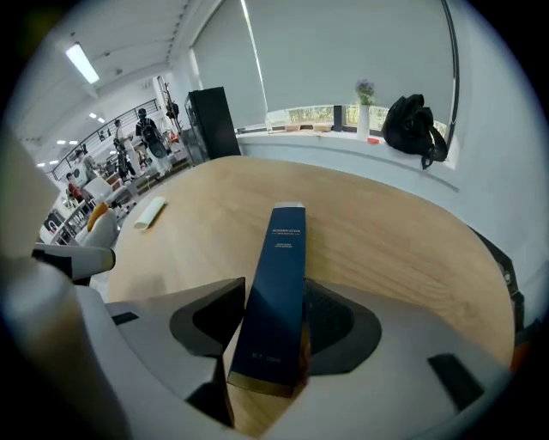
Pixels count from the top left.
Give a pixel on a long dark-blue box, and its distance along the optical axis in centimeters. Write 'None' for anything that's not in the picture.
(283,275), 9.6 centimeters

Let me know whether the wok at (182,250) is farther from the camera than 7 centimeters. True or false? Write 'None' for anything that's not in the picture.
None

How far back from the spot at (299,273) is the spot at (311,188) along the optical axis in centimeters?
Approximately 12.8 centimeters.

Depth estimate for the spot at (180,225), please. Answer in centimeters.
Around 20.5 centimeters.

